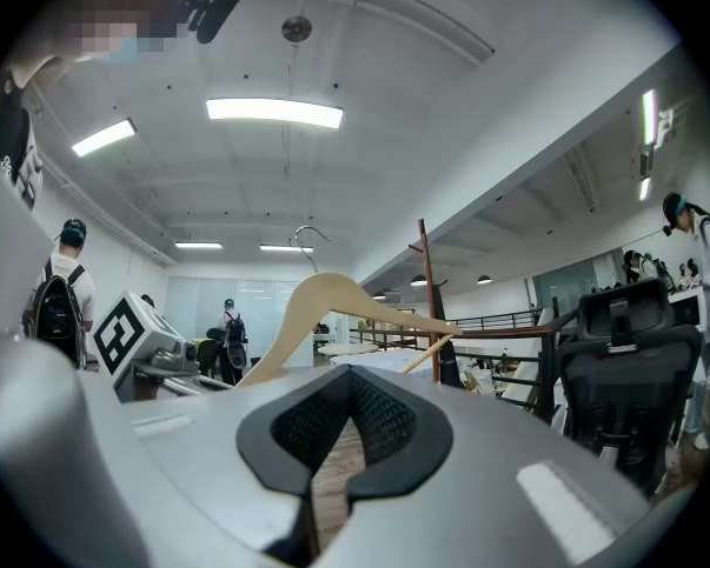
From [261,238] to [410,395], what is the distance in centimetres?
539.6

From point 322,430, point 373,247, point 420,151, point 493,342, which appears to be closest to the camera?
point 322,430

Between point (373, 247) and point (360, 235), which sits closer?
point (373, 247)

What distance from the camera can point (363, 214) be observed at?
13.330ft

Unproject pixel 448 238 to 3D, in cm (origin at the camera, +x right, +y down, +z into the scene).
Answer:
(269.7, -131.7, 474.7)

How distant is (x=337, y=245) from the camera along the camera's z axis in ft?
17.36

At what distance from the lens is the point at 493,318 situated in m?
5.21

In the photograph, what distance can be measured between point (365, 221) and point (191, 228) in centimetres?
469.5

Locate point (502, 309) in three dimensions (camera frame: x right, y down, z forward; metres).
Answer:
(4.901, 0.881, 4.968)

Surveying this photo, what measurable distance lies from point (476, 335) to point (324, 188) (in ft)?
11.19

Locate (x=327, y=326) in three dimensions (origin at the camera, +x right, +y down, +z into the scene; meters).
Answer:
(-0.896, 1.416, 5.793)

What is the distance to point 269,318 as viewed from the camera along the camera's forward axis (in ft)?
14.95

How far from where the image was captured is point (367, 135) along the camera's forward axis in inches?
84.08

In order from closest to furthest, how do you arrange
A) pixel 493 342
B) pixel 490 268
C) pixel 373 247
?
pixel 373 247, pixel 493 342, pixel 490 268

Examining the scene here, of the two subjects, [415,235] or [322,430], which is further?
[415,235]

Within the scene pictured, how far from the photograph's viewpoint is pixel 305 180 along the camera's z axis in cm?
296.5

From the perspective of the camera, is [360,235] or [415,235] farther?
[360,235]

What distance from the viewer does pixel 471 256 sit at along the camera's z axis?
225.65 inches

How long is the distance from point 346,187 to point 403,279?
4.55m

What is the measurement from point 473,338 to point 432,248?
14.259 ft

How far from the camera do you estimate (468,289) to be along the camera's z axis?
626.2cm

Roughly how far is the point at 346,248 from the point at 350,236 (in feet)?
1.65

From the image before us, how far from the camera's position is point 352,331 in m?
4.98
